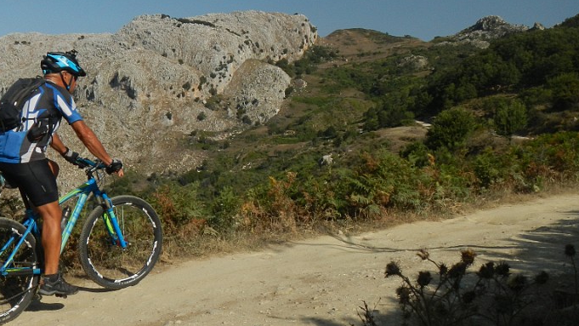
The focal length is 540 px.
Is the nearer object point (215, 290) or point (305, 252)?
point (215, 290)

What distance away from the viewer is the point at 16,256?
17.0 ft

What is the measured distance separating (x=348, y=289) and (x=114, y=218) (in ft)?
8.70

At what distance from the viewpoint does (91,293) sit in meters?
5.62

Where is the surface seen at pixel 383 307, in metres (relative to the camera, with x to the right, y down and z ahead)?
(0.81, 1.26, 4.72)

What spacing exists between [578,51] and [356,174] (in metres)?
76.0

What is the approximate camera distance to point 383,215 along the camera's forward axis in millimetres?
8514

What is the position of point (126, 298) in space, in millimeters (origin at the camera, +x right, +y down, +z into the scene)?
(-1684, 1394, 5448)

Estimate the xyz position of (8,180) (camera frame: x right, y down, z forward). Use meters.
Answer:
(-2.57, 0.16, 4.78)

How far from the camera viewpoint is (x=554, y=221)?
26.6ft

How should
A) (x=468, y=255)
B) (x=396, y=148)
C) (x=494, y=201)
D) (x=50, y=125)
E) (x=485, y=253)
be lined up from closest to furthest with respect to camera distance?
1. (x=468, y=255)
2. (x=50, y=125)
3. (x=485, y=253)
4. (x=494, y=201)
5. (x=396, y=148)

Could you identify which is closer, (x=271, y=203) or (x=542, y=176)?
(x=271, y=203)

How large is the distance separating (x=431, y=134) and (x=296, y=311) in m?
37.9

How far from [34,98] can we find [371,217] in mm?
5398

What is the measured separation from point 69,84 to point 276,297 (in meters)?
2.96

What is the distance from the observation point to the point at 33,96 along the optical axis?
4731 mm

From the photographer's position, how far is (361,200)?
8.49m

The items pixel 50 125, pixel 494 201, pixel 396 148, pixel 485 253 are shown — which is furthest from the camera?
pixel 396 148

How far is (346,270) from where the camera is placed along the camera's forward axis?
19.7 ft

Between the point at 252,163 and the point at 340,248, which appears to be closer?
the point at 340,248

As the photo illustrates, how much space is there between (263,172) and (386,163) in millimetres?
42377

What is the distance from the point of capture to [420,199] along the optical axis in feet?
29.2

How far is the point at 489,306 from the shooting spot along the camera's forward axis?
4206 millimetres
